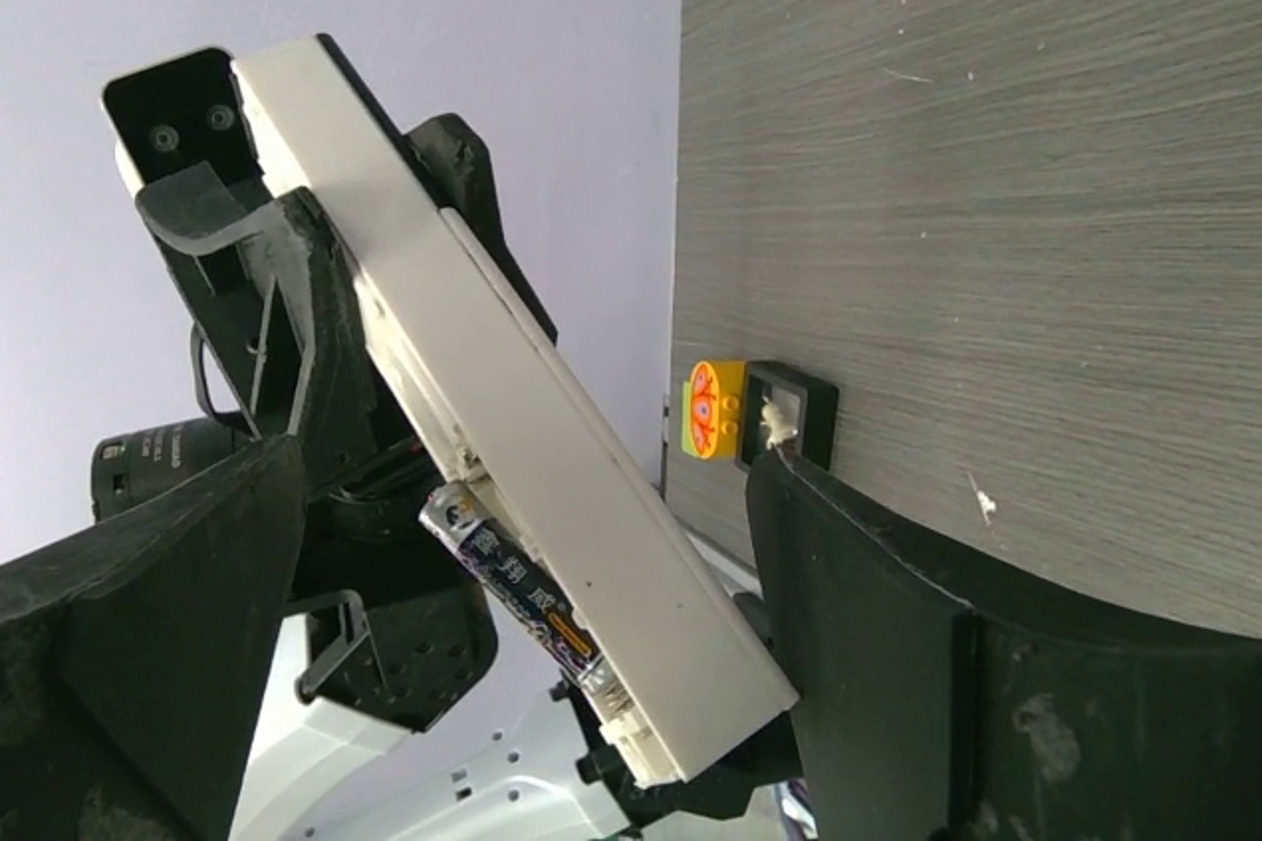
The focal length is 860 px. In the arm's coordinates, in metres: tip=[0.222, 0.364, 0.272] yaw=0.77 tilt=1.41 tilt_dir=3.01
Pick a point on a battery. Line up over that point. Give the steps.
Battery: at (459, 518)
Where the gripper would land: (525, 465)
Error right in the picture ≈ 0.004 m
Error up in the picture ≈ -0.008 m
Picture right, in the arm's axes = (cos(yaw), sin(yaw)) = (cos(0.77), sin(0.77)) = (0.718, 0.696)
Picture up, in the arm's axes = (-sin(yaw), cos(yaw)) = (-0.696, 0.718)
Move = error right · picture right + error up · picture up = 0.004 · (0.718, 0.696) + (-0.008) · (-0.696, 0.718) = (0.008, -0.003) m
New position = tip + move = (0.222, 0.364) + (0.008, -0.003) = (0.230, 0.361) m
Distance to move = √(0.008² + (-0.003)²) = 0.009 m
Lined up to begin with (within 0.02 m)? 0.009 < 0.02, so yes
